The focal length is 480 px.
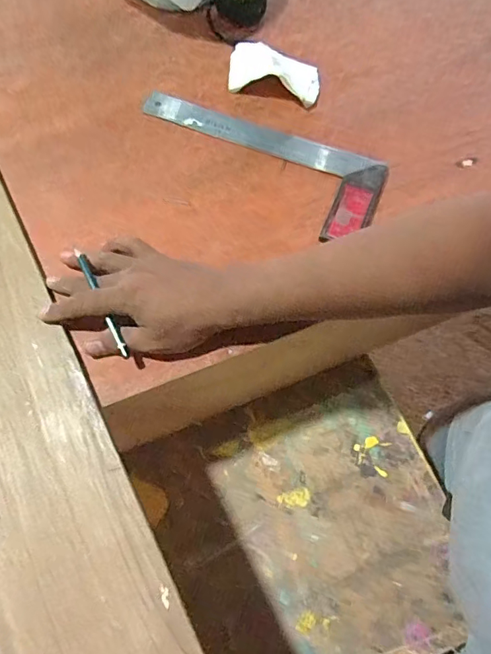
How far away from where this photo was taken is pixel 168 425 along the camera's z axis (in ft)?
2.076

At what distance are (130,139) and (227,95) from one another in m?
0.136

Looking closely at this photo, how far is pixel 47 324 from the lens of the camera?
46.3 centimetres

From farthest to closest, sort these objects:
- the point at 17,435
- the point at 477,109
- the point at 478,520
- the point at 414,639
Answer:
1. the point at 477,109
2. the point at 414,639
3. the point at 17,435
4. the point at 478,520

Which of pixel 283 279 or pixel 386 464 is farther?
pixel 386 464

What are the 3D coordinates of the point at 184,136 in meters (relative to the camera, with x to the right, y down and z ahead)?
(-0.074, -0.229, 0.578)

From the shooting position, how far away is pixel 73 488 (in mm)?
402

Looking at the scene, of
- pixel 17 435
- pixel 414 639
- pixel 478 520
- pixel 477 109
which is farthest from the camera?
pixel 477 109

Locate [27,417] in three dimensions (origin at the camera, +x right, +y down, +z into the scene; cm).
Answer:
(-19.9, 8.2, 42.8)

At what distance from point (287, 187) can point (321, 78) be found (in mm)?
182

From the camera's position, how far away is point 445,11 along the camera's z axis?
26.59 inches

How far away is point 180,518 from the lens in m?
0.587

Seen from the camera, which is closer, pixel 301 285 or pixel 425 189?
pixel 301 285

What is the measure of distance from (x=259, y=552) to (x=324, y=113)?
54.8 cm

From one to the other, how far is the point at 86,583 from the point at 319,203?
437mm

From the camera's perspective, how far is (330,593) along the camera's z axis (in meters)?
0.561

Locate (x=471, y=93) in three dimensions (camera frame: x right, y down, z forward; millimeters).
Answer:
(285, -294, 616)

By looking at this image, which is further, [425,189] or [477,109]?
[477,109]

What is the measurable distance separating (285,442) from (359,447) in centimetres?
9.8

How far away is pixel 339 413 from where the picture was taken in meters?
0.650

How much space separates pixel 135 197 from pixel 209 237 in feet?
0.334

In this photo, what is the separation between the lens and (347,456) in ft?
2.057

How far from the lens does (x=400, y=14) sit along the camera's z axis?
0.672 metres
